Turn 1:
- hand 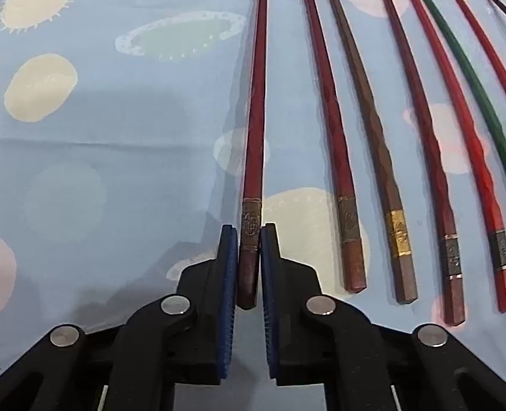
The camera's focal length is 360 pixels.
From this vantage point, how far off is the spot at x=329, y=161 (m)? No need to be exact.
0.16 m

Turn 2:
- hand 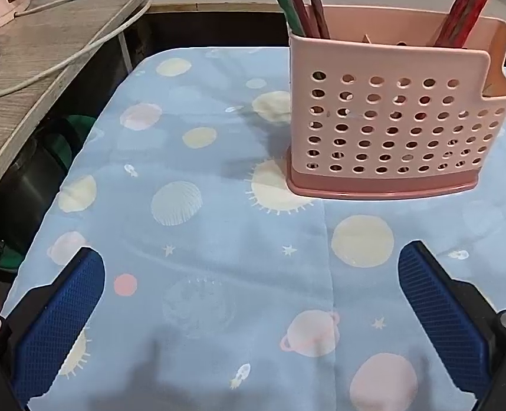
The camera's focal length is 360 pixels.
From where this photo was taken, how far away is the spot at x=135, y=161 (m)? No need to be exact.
0.34 m

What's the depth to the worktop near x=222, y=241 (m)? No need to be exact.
0.29 m

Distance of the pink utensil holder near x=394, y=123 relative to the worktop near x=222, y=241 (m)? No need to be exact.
0.16 m

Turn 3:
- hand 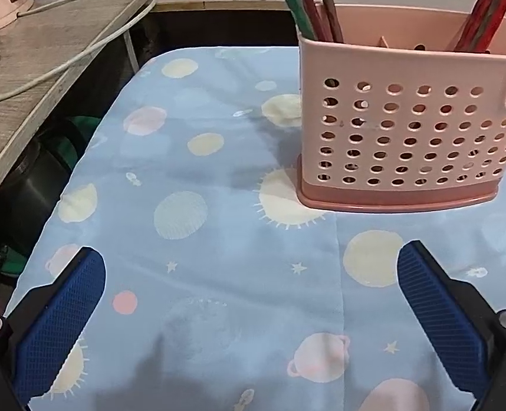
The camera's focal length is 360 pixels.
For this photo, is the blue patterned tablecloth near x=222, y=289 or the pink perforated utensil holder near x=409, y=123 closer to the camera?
the pink perforated utensil holder

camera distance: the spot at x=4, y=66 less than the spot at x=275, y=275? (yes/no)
no

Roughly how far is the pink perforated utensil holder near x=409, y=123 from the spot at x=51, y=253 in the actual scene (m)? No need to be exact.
0.30 m

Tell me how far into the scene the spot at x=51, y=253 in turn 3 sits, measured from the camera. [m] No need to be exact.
0.28 m

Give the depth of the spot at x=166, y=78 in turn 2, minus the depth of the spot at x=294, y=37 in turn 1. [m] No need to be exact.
0.24 m

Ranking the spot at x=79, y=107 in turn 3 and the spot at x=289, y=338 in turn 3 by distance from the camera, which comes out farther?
the spot at x=79, y=107 in turn 3

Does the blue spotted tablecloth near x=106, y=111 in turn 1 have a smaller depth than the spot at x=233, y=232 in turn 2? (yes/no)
yes

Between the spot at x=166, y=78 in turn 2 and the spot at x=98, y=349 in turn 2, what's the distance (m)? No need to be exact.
0.33 m

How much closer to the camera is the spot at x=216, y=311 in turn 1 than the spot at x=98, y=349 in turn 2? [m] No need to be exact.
0.16 m

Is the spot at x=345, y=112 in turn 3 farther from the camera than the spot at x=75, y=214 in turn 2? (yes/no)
no

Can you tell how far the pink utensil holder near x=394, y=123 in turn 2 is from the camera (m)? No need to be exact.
0.24 m

